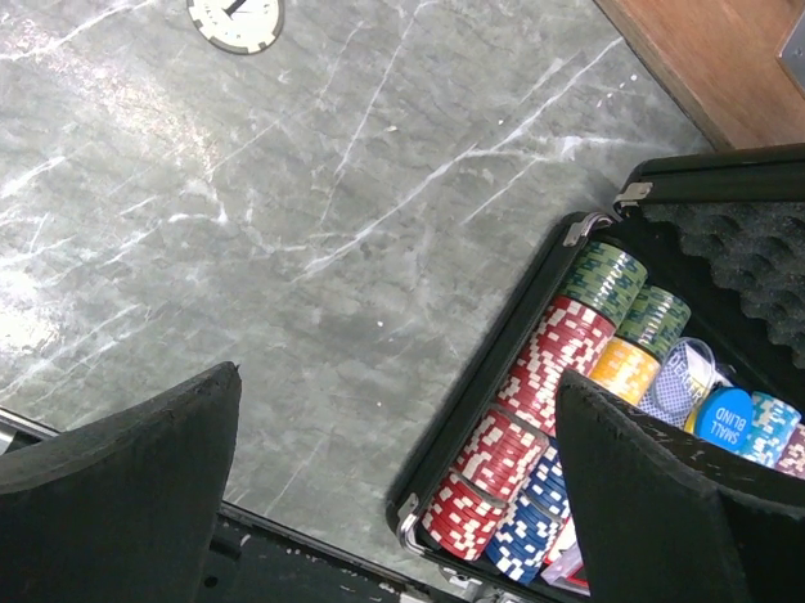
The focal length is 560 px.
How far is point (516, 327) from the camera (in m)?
0.299
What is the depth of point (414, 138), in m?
0.281
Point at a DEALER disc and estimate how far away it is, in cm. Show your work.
Location: (238, 25)
Opposite edges: (197, 27), (282, 27)
Size in the image = 282 - 197 = 85 px
True size ≈ 3.6 cm
Depth = focal length · true size / size in the image = 560 · 3.6 / 85 = 23.7 cm
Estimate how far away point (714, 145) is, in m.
0.360
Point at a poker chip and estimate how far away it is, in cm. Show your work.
Location: (651, 328)
Opposite edges: (640, 346), (671, 294)
Size in the image = √((671 - 640)² + (346 - 294)²) = 61 px
True size ≈ 3.4 cm
Depth = focal length · true size / size in the image = 560 · 3.4 / 61 = 31.2 cm
